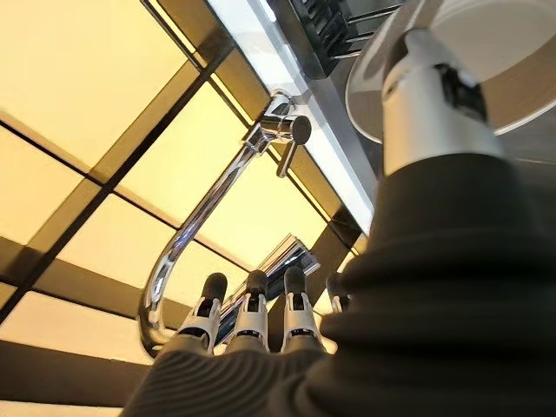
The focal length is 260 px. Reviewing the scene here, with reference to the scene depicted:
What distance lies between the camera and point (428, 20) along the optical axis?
25.8 cm

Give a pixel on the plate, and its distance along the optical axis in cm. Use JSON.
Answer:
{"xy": [508, 48], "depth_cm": 20.1}
